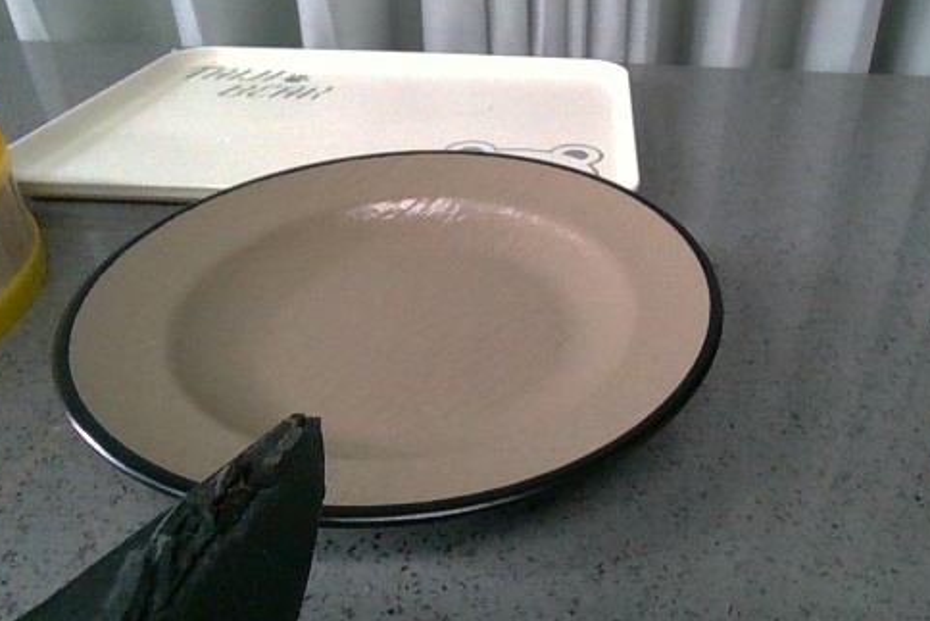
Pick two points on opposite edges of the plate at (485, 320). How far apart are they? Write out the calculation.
True span ≈ 21.0 cm
Opposite edges: (56, 368), (720, 308)
Span in pixels = √((720 − 56)² + (368 − 308)²) = 667 px
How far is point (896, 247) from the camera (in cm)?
40.8
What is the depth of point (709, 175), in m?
0.484
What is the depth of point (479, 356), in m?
0.282
